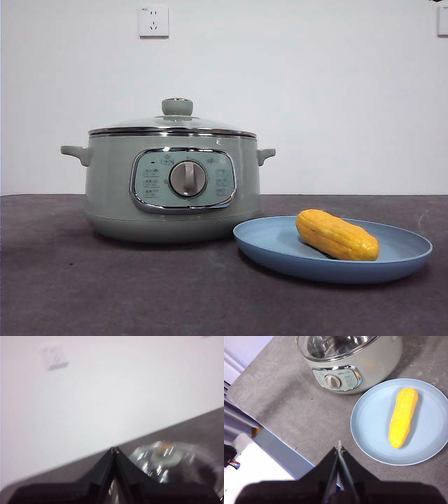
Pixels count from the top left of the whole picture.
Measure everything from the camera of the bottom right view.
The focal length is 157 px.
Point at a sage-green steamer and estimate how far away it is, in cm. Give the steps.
Pixel: (378, 367)
Edges: (308, 365), (396, 365)
Size in the image = 396 - 308 = 88 px
Physical size ≈ 20.7 cm
Depth = focal length * physical size / size in the image = 157 * 20.7 / 88 = 36.9 cm
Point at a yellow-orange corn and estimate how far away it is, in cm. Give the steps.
Pixel: (403, 417)
Edges: (394, 447), (409, 387)
Size in the image = sqrt((409 - 394)^2 + (447 - 387)^2) = 62 px
Physical size ≈ 13.1 cm
Depth = focal length * physical size / size in the image = 157 * 13.1 / 62 = 33.2 cm
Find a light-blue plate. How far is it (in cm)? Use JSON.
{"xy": [371, 423], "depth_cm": 36.4}
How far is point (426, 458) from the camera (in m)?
0.276
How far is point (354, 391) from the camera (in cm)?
39.2
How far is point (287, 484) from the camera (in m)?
0.056
